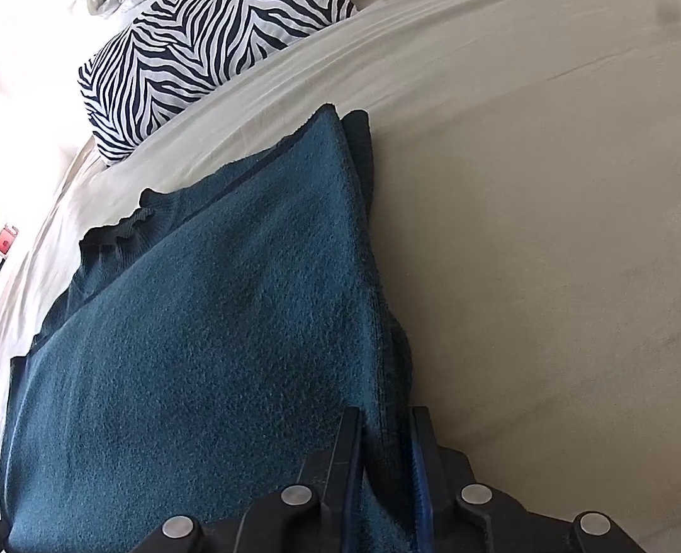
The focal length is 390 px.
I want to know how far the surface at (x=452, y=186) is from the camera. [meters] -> 0.182 m
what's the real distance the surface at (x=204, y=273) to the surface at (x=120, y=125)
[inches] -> 26.1 in
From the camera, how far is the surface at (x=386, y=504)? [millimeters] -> 99 mm
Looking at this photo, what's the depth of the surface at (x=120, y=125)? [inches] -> 26.1 in
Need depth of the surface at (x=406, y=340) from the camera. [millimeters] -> 141 mm
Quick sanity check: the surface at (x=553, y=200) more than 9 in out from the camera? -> No
